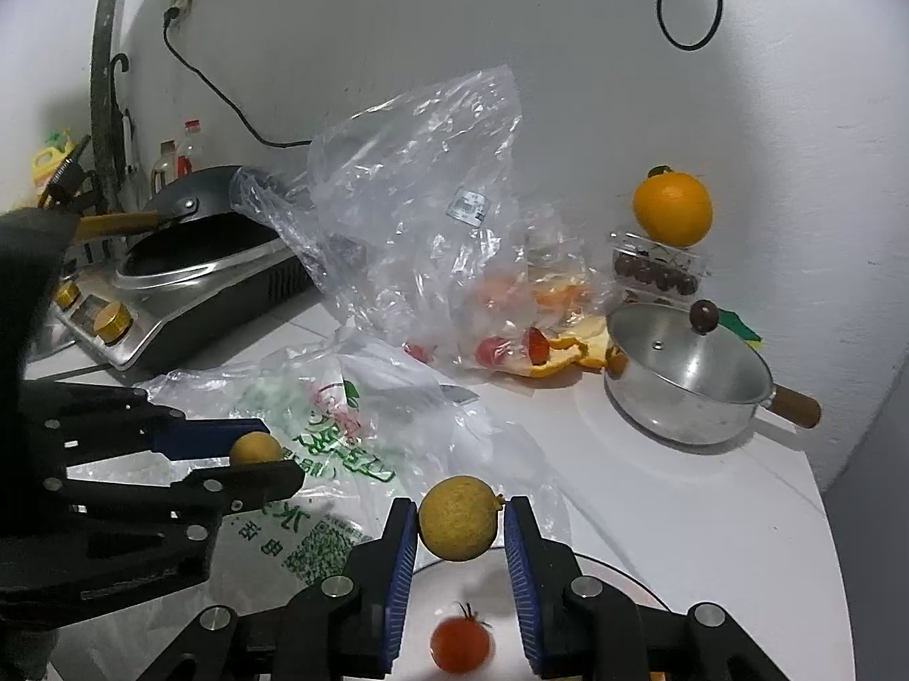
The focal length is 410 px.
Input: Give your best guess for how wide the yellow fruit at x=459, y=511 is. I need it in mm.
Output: It measures about 23 mm.
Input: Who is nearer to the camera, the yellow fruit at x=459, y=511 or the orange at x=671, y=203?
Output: The yellow fruit is closest.
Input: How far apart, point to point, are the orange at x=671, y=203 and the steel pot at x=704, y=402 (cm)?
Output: I'd say 24.0 cm.
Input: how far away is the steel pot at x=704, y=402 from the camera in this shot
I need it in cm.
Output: It's about 26.9 cm away.
